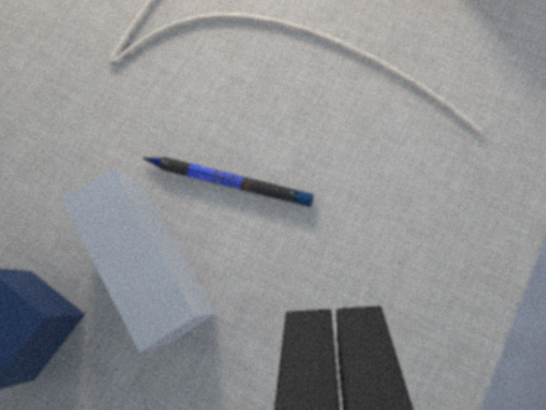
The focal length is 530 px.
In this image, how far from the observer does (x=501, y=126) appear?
13.59 inches

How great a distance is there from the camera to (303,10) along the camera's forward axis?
37.6 centimetres

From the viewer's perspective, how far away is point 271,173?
35.9cm

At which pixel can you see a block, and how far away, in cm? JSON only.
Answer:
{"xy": [138, 259], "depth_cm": 30.9}

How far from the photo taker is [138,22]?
38.6 centimetres

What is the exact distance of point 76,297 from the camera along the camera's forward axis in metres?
0.361

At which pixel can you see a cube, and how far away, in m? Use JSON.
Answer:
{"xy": [5, 328], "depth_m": 0.314}

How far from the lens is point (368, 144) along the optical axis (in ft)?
1.163

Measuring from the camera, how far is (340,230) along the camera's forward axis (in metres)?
0.347

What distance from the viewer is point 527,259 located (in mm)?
330

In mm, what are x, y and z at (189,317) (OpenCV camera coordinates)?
(-44, 59, 300)

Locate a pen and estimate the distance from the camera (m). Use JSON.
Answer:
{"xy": [233, 180], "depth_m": 0.352}

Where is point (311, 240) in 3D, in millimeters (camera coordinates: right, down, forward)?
(25, 23, 348)
